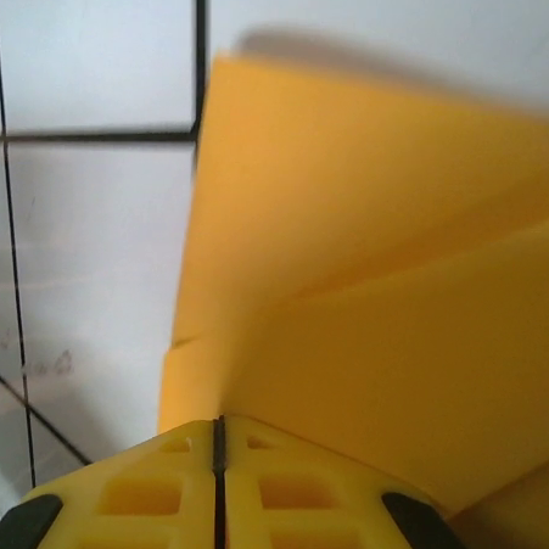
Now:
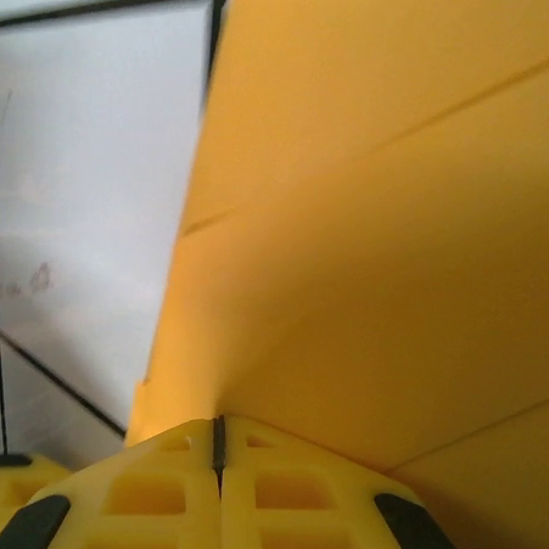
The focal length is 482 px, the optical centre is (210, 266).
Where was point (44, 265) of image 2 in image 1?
[66, 352]
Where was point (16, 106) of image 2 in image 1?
[39, 210]
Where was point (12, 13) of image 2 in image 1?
[34, 132]
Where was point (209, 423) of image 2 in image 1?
on the gripper
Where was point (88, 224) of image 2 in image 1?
[102, 321]
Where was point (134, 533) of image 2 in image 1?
on the gripper
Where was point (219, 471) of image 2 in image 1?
on the gripper
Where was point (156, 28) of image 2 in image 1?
[151, 163]
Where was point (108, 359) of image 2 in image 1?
[124, 443]
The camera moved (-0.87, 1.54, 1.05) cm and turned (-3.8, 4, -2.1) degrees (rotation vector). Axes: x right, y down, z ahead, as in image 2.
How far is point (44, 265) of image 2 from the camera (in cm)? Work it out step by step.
Same point in image 1: (66, 352)
Lens distortion: small
With the camera's turn undone = (66, 352) rotated by (3.8, -4, 2.1) degrees = (27, 315)
Disparity in y = 315 - 265 = 50 px
Pixels from centre = 315 - 266 = 49 px
Depth = (focal length × move down - pixels from centre × move ahead) / disparity = (482 × 1.54 - 49 × 1.05) / 50 = (742.28 - 51.45) / 50 = 690.83 / 50 = 13.8 cm
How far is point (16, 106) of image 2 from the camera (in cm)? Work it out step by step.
Same point in image 1: (39, 210)
Lens distortion: small
With the camera's turn undone = (39, 210) rotated by (3.8, -4, 2.1) degrees = (1, 168)
Disparity in y = 168 - 106 = 62 px
Pixels from centre = 168 - 266 = -98 px
Depth = (focal length × move down - pixels from centre × move ahead) / disparity = (482 × 1.54 - (-98) × 1.05) / 62 = (742.28 - (-102.9)) / 62 = 845.18 / 62 = 13.6 cm
